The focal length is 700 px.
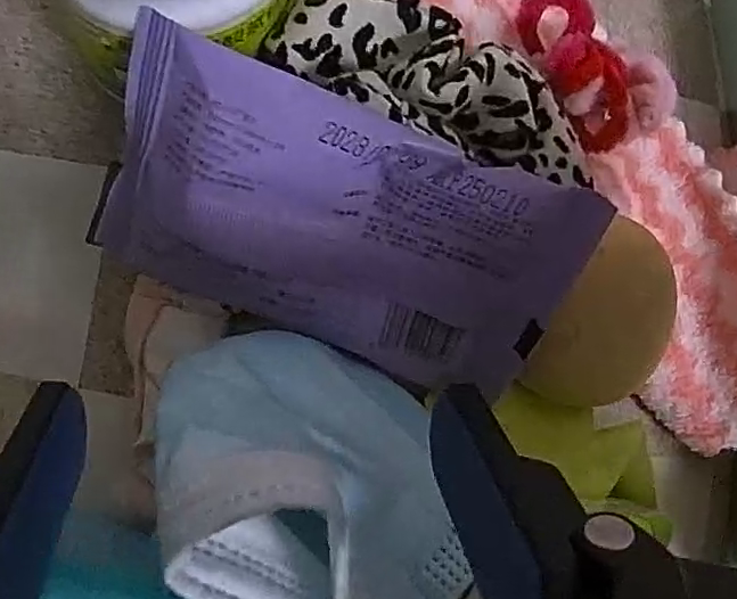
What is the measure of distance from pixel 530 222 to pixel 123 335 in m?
0.109

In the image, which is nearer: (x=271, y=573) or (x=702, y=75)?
(x=271, y=573)

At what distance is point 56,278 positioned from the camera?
6.93 inches

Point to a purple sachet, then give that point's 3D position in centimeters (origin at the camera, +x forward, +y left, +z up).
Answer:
(336, 222), at (14.4, 0.7, 1.6)

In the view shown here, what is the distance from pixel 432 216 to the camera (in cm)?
14.2

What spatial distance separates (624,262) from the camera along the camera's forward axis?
16.5 centimetres

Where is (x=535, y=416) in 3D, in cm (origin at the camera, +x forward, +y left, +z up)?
(17.5, -4.3, -3.0)

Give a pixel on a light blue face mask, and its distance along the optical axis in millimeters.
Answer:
(313,484), 101 millimeters

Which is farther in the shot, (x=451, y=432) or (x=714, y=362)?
(x=714, y=362)

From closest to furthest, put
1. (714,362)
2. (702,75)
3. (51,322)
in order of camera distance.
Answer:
(51,322), (714,362), (702,75)

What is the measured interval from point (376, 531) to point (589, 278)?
0.076 metres

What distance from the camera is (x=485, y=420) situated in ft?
0.368

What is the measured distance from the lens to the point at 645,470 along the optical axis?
0.607 feet

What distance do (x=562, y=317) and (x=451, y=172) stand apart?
1.92 inches

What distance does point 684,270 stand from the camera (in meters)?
0.205

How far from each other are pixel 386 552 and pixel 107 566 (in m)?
0.054

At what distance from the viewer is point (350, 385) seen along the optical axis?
14.7 centimetres

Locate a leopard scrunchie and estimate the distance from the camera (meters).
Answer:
(427, 74), 0.145 meters

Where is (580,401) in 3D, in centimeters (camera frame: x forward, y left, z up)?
(17.5, -5.5, -2.7)

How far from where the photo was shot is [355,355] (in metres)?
0.156
